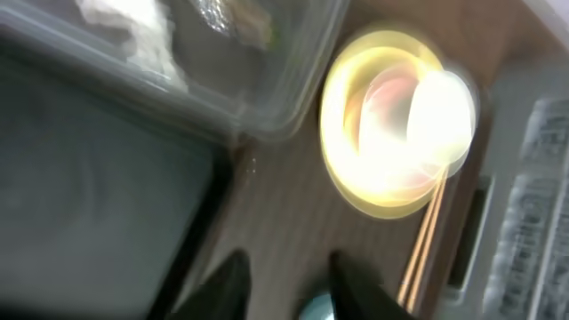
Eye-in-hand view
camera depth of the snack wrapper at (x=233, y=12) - 0.250 m
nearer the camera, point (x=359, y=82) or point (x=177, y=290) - point (x=177, y=290)
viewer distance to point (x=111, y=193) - 0.226 m
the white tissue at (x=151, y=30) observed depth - 0.231 m
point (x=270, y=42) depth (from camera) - 0.268 m
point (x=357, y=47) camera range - 0.307 m
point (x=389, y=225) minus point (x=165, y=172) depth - 0.097 m
